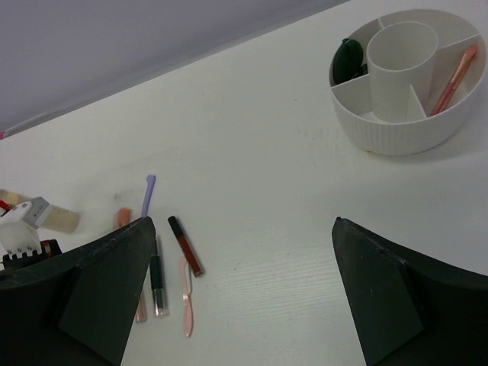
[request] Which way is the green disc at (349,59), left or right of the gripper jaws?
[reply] Right.
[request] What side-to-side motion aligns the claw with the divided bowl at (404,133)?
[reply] Right: 16.3 cm.
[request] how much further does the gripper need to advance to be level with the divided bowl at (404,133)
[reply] 15.2 cm.
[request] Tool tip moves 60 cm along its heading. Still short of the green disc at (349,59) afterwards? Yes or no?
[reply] No.
